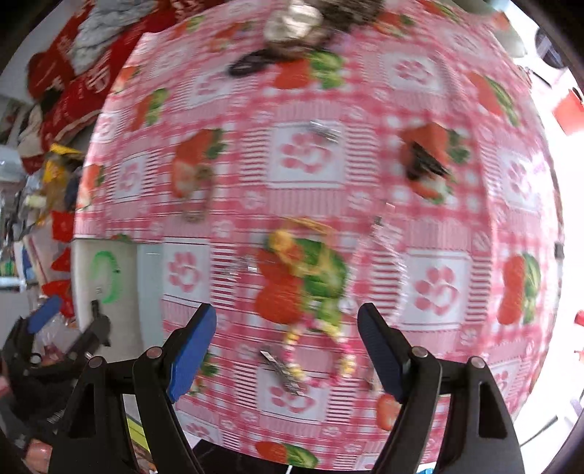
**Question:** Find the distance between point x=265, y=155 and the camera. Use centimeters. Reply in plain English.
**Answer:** 20.9 cm or so.

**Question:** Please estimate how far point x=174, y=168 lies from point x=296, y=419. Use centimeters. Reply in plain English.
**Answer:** 32.4 cm or so.

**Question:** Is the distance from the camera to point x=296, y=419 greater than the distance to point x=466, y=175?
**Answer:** yes

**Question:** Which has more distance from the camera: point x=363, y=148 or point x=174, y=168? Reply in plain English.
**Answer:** It would be point x=174, y=168.

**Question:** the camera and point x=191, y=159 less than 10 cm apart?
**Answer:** no

